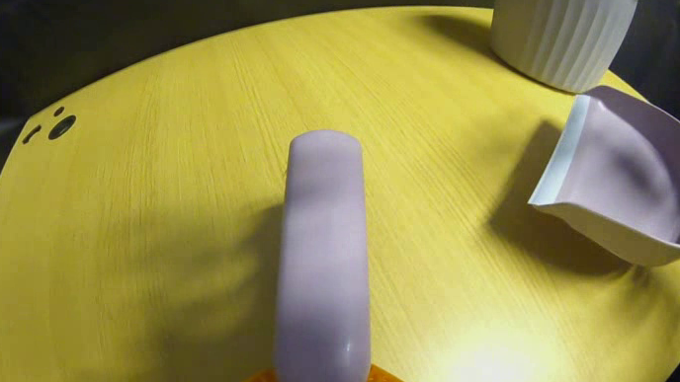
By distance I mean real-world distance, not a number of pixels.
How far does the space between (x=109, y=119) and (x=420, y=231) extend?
36.9 cm

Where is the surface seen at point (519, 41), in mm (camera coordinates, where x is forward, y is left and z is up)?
(318, -232, 225)

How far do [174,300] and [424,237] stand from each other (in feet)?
0.573

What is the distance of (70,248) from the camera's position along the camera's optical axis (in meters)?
0.198

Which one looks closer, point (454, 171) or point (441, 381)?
point (441, 381)

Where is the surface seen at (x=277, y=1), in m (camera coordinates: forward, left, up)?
(0.409, 0.090, 0.344)

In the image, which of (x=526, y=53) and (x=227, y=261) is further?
(x=526, y=53)

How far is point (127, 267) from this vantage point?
0.189 metres

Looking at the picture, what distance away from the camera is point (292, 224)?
0.421 feet

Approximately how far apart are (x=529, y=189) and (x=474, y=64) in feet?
0.711

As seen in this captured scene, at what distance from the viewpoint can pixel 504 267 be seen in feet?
0.618

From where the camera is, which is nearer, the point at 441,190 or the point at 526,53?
the point at 441,190

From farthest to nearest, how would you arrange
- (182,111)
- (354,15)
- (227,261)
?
(354,15) → (182,111) → (227,261)

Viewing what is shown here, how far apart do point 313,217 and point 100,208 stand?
222 millimetres

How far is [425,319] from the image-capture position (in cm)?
16.9

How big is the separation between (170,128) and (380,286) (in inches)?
10.09

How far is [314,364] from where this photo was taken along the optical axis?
0.094 metres

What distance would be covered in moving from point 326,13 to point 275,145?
1.162ft

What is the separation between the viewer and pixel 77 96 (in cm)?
35.5

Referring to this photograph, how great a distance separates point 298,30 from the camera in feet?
1.331

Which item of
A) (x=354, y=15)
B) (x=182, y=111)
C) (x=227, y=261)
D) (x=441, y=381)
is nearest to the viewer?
(x=441, y=381)

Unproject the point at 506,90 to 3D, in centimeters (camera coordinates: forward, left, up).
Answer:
(31.7, -19.4, 13.8)

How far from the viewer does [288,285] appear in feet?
0.372
